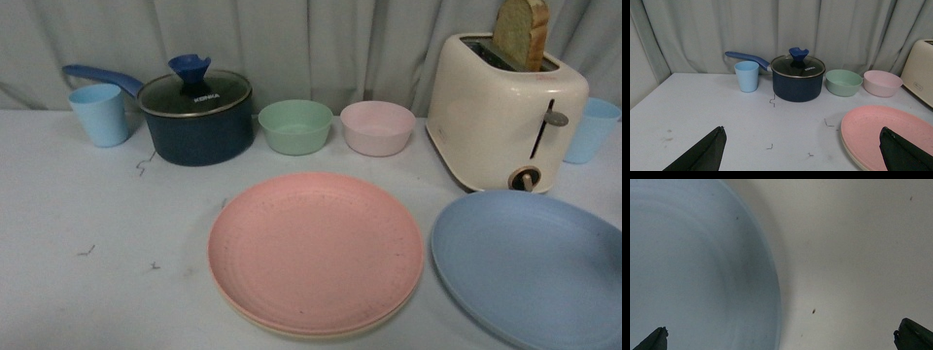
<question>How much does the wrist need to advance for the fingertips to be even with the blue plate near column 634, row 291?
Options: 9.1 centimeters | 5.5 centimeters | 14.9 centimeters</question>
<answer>9.1 centimeters</answer>
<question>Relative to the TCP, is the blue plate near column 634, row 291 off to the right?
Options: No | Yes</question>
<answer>No</answer>
